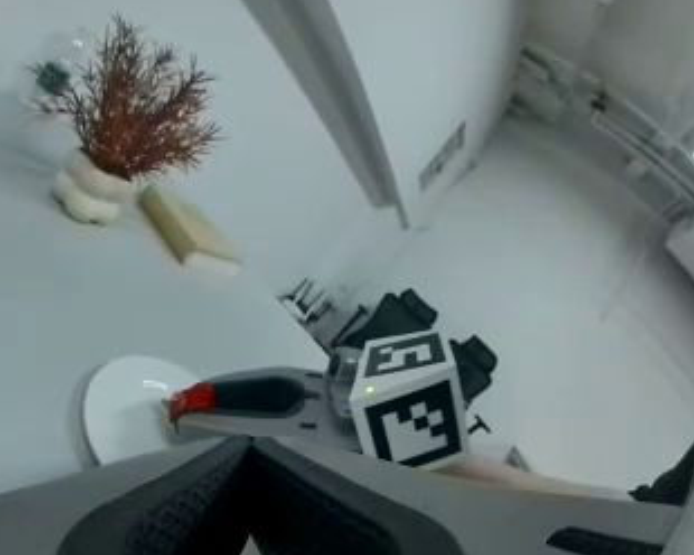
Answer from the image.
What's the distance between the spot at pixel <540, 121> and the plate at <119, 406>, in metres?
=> approx. 3.774 metres
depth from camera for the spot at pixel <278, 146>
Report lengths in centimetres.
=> approx. 134.2 centimetres
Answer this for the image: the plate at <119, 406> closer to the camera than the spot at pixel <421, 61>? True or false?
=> true
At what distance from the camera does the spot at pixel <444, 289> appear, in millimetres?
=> approx. 3087 millimetres
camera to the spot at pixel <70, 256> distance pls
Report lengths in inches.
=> approx. 11.5 inches
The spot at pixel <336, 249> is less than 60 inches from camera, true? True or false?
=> false
